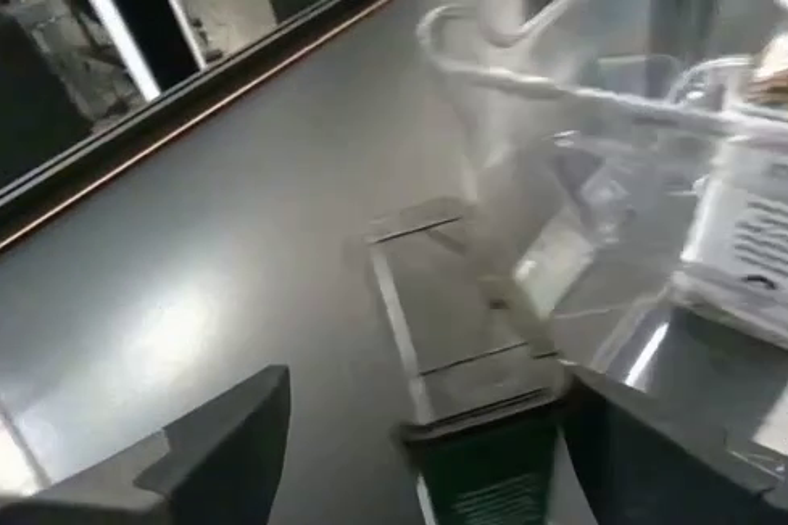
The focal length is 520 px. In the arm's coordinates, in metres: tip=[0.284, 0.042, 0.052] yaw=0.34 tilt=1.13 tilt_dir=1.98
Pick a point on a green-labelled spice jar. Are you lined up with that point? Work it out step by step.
Green-labelled spice jar: pixel (485, 477)
Spot straight below the gripper: (426, 385)
Gap right in the picture: about 0.010 m
Gap up in the picture: about -0.019 m
Picture right, in the arm's axes = (cos(yaw), sin(yaw)) = (cos(0.34), sin(0.34)) = (0.943, 0.333)
Picture up, in the arm's axes = (-sin(yaw), cos(yaw)) = (-0.333, 0.943)
Move = gap right * picture right + gap up * picture up = 0.010 * (0.943, 0.333) + (-0.019) * (-0.333, 0.943) = (0.016, -0.015) m
Target = tip + move = (0.284, 0.042) + (0.016, -0.015) = (0.300, 0.027) m
Distance to move = sqrt(0.016^2 + (-0.015)^2) = 0.022 m
Lined up (within 0.02 m)? 0.022 >= 0.02, so no
